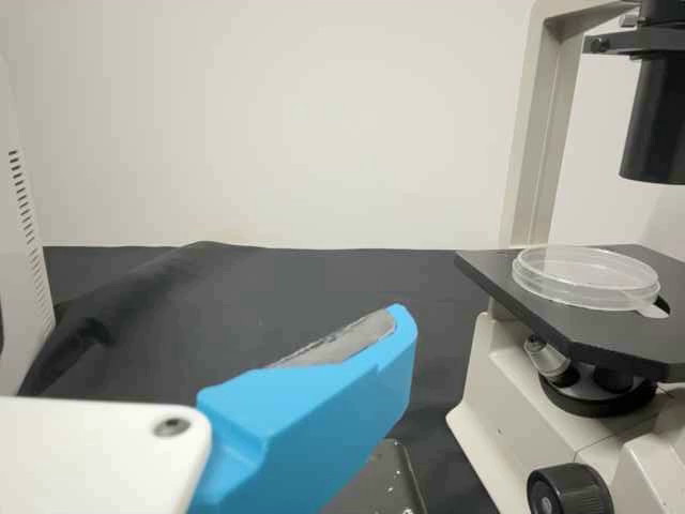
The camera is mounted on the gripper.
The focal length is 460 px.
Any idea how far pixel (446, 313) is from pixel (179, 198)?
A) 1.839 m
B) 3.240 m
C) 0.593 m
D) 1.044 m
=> C
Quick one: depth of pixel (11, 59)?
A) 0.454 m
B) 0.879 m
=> B
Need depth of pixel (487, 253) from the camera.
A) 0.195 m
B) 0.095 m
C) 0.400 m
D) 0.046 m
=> C
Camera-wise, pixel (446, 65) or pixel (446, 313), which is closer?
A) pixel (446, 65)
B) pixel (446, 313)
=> B
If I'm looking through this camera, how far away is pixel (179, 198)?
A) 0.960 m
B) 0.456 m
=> A
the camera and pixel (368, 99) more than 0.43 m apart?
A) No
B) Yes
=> B
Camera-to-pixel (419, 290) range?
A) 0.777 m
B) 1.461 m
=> A
